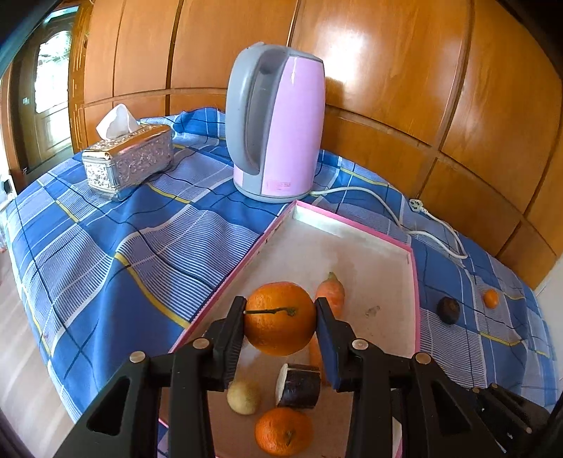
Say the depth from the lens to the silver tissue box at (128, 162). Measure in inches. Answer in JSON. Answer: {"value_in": 11.1}
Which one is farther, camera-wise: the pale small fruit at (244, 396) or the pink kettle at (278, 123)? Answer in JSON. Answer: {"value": "pink kettle"}
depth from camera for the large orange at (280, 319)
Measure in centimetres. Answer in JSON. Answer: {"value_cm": 9.6}
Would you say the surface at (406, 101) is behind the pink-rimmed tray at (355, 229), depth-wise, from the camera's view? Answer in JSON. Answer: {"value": true}
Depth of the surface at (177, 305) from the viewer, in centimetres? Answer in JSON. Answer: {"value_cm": 18.5}
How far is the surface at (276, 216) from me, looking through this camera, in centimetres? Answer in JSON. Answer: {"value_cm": 31.6}
